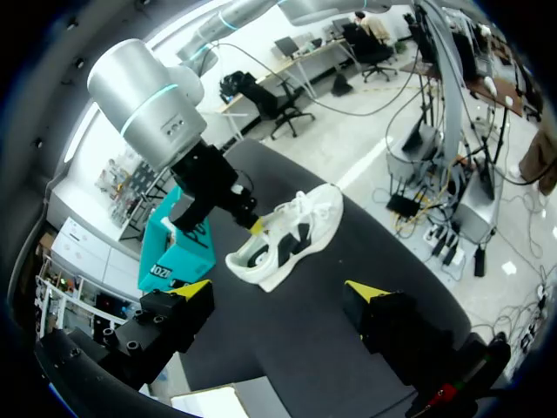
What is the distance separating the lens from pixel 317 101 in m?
2.517

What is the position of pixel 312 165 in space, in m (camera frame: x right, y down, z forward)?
(0.322, -0.470, 1.749)

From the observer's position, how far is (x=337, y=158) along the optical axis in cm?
161.8

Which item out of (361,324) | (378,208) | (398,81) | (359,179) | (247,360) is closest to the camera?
(361,324)

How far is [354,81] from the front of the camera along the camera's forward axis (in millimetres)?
2349

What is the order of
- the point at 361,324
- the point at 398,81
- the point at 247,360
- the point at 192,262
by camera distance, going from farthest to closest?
the point at 398,81 → the point at 192,262 → the point at 247,360 → the point at 361,324

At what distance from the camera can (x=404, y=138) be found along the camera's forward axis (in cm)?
89.6

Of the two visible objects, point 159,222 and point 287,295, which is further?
point 159,222

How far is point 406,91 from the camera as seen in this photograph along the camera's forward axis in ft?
5.238

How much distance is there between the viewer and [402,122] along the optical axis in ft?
4.607

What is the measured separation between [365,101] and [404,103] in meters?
0.548

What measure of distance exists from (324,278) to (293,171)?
35.6 centimetres

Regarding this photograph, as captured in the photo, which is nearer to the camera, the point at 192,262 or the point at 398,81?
the point at 192,262

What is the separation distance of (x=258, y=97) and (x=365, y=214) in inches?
78.86

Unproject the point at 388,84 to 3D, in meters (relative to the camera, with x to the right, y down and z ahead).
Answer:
(1.618, -1.919, 1.851)

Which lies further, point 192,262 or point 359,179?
point 359,179

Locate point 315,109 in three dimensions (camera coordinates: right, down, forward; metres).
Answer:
(0.534, -1.539, 2.367)

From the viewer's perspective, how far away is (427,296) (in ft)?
0.715

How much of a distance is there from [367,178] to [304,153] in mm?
822

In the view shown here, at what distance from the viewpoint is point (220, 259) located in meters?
0.544

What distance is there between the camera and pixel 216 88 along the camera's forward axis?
2.422 meters

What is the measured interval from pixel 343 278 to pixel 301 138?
208.8 centimetres

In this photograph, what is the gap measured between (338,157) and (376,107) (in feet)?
3.189
